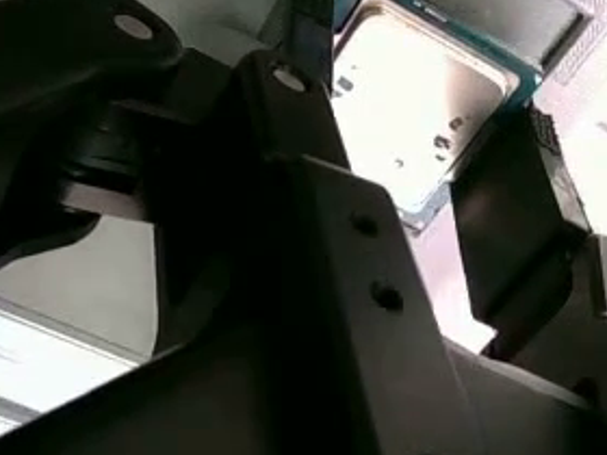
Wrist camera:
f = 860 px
In this picture, how far from the camera is the spot at (397, 408) in inches? Round it. Answer in JSON.
=> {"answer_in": 3}
In this picture, how far from the camera is the spot at (454, 111) in inches? Round it. Answer in JSON.
=> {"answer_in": 6}
In this picture, how far from the camera is the spot at (564, 367) in inches? Round it. Answer in JSON.
=> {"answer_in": 4}
In this picture, how far from the camera is the spot at (176, 367) in inches? Round it. Answer in JSON.
=> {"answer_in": 3}
In this picture, how far from the camera is the spot at (447, 11) in inches? Round it. Answer in JSON.
=> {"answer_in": 6}
